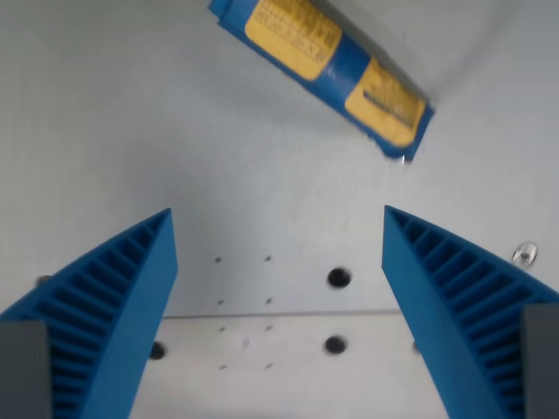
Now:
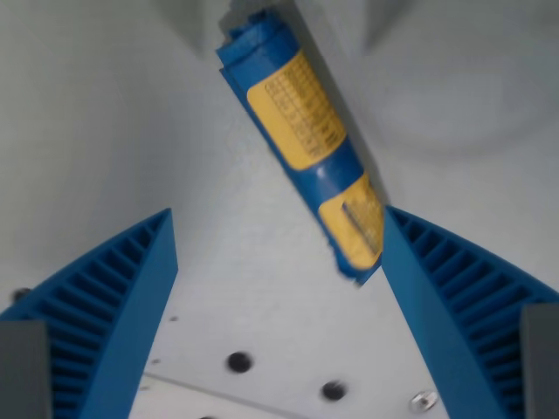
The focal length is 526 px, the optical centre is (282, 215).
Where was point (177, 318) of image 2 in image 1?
[271, 256]
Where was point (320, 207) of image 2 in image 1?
[346, 104]
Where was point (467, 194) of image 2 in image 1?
[479, 42]
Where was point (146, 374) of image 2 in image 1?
[263, 317]
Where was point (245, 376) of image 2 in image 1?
[350, 288]
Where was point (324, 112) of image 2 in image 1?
[314, 18]
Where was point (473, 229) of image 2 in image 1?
[499, 73]
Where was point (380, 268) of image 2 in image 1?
[428, 145]
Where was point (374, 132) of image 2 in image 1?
[369, 22]
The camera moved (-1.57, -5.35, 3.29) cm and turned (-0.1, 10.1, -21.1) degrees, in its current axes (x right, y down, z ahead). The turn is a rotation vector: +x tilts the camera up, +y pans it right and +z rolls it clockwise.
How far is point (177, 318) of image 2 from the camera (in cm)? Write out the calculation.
In image 1: (271, 256)
Lens distortion: small
With the camera's turn undone = (271, 256) rotated by (0.1, -10.1, 21.1) degrees = (165, 232)
Shift in y = 232 − 318 = -86 px
Pixels from centre = 232 − 215 = 17 px
Depth = (focal length × move down − pixels from centre × move ahead) / shift = (526 × (-5.35) − 17 × 3.29) / (-86) = (-2814.1 − 55.93) / (-86) = -2870.03 / (-86) = 33.4 cm
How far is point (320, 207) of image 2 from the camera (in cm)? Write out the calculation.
In image 1: (346, 104)
Lens distortion: small
With the camera's turn undone = (346, 104) rotated by (0.1, -10.1, 21.1) degrees = (290, 118)
Shift in y = 118 − 207 = -89 px
Pixels from centre = 118 − 215 = -97 px
Depth = (focal length × move down − pixels from centre × move ahead) / shift = (526 × (-5.35) − (-97) × 3.29) / (-89) = (-2814.1 − (-319.13)) / (-89) = -2494.97 / (-89) = 28.0 cm
